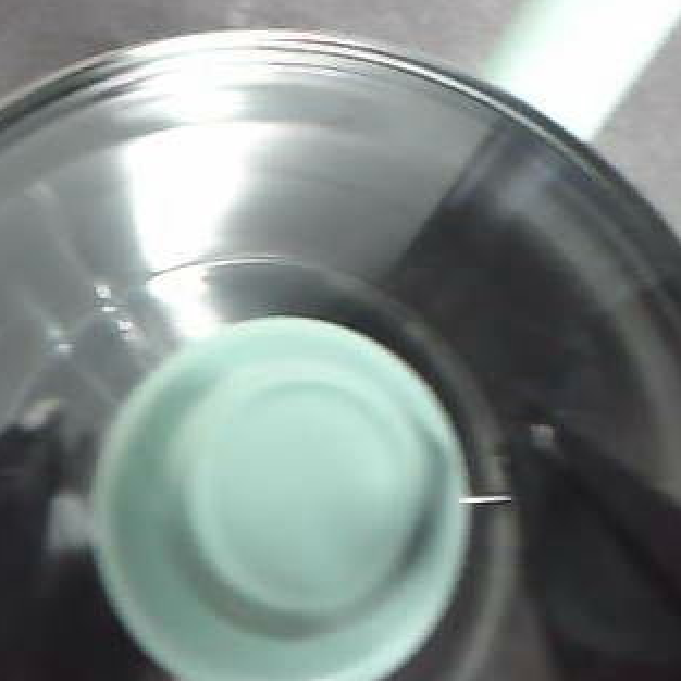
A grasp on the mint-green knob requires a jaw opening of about 0.047 meters.
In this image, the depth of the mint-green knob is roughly 0.113 meters.
